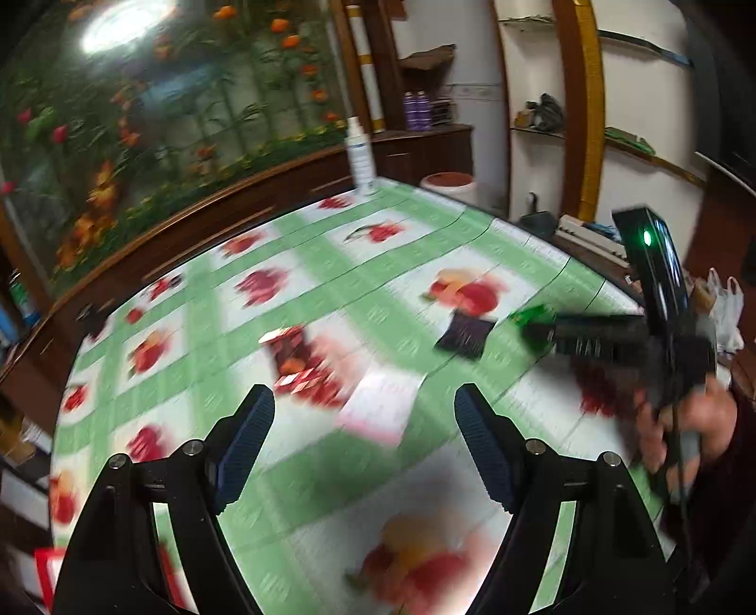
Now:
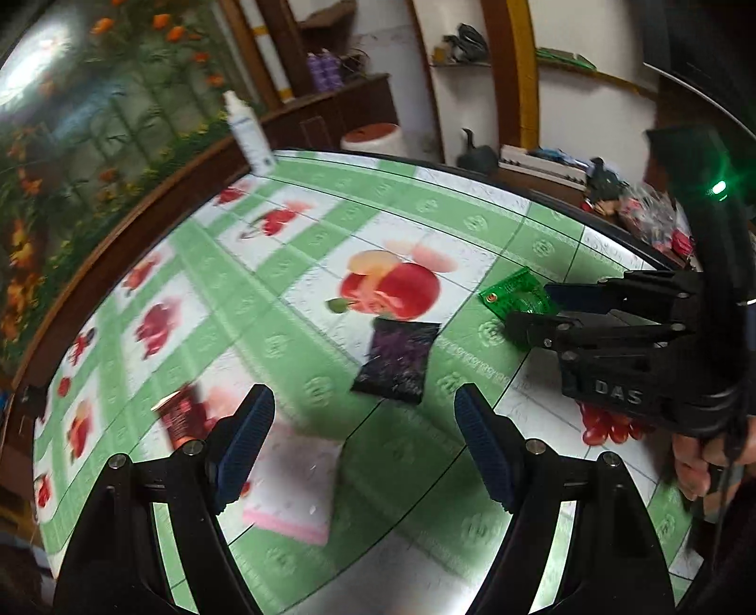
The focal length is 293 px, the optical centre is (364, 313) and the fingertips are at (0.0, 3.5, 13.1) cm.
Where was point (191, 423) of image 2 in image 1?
[297, 355]
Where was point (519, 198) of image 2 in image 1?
[563, 254]
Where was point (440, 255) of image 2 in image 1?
[500, 281]
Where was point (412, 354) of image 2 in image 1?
[476, 335]
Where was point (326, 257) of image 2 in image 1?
[421, 266]
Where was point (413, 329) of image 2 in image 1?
[478, 322]
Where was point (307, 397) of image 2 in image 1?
[400, 349]
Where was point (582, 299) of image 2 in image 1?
[578, 321]
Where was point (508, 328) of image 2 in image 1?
[531, 331]
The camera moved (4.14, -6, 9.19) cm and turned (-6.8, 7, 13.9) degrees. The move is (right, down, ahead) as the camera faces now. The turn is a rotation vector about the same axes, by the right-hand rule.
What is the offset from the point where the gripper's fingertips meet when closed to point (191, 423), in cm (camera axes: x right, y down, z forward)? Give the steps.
Same point in image 1: (297, 355)
Lens distortion: too large to triangulate
Depth by eye: about 18.3 cm
Right of the camera: about -13.1 cm
Down from the camera: about 8.4 cm
From the fingertips = (right, down, depth) - fingertips = (-13.1, 8.4, 18.3) - (0.0, 3.5, 13.1) = (-13.1, 4.9, 5.2) cm
Is that point where the fingertips would close? no
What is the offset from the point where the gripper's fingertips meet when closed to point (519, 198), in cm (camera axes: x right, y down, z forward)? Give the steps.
Same point in image 1: (563, 254)
Lens distortion: too large to triangulate
Depth by eye: about 23.7 cm
Right of the camera: about 15.0 cm
Down from the camera: about -10.9 cm
From the fingertips = (right, down, depth) - fingertips = (15.0, -10.9, 23.7) - (0.0, 3.5, 13.1) = (15.0, -14.4, 10.6) cm
Is that point where the fingertips would close? no
